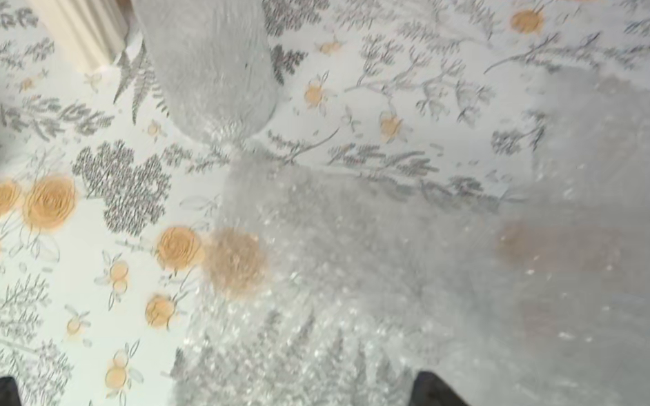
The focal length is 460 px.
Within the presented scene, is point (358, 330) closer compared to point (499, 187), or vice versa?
point (358, 330)

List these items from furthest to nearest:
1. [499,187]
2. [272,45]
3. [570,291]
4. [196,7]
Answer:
1. [272,45]
2. [499,187]
3. [570,291]
4. [196,7]

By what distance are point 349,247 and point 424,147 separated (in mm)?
86

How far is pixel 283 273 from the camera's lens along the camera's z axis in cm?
30.6

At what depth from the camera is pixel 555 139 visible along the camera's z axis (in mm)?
348

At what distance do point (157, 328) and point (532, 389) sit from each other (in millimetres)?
208

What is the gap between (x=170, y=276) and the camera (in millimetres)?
300

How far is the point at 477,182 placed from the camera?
0.335 metres

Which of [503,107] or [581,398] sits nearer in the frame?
[581,398]

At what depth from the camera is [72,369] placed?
27.6 cm

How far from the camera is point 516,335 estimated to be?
29.9cm

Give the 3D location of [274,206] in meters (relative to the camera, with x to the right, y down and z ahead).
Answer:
(-0.036, 0.002, 0.320)

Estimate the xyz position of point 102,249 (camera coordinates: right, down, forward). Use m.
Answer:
(-0.154, 0.032, 0.302)

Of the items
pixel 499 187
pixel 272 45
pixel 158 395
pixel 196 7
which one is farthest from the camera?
pixel 272 45

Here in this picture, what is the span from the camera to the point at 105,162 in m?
0.323

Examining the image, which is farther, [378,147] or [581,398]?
[378,147]

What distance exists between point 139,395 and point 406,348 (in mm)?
158

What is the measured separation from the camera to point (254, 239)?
312 mm

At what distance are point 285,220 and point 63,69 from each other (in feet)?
0.748

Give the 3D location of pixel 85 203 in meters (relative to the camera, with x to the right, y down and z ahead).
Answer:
(-0.174, 0.002, 0.312)

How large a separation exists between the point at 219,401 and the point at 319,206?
12.7cm

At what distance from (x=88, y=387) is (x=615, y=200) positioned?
333 mm

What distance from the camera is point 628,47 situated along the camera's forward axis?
38.0cm
